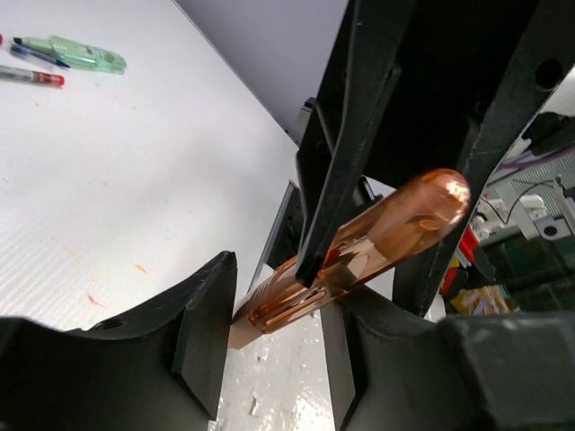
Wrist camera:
- How far are the gripper fingertips from the blue pen at <22, 51>? No need to be exact.
- 0.35 meters
